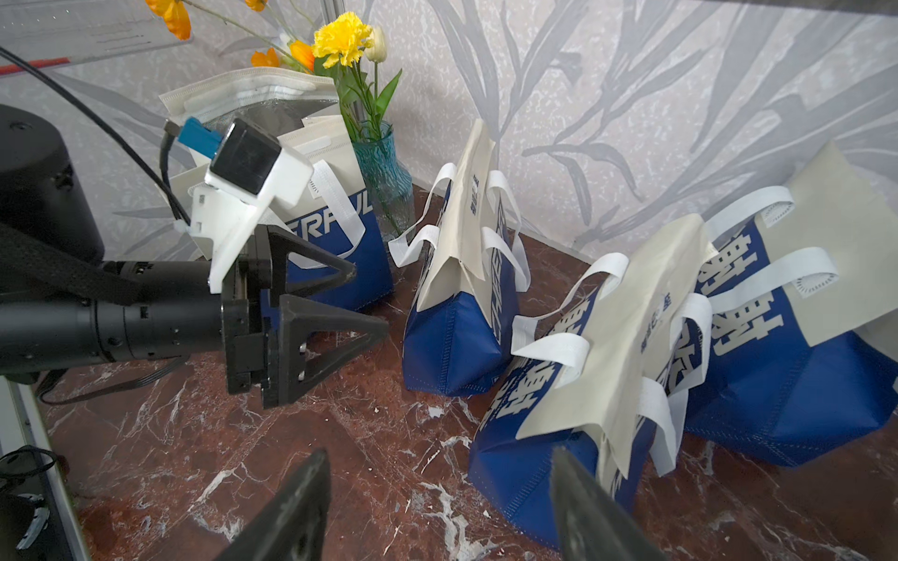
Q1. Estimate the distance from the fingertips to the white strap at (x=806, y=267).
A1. 0.350m

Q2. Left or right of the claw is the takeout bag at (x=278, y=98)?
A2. left

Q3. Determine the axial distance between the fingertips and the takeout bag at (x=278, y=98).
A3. 0.372m

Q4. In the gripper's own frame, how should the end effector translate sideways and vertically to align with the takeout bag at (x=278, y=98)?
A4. left by 0.198m and up by 0.104m

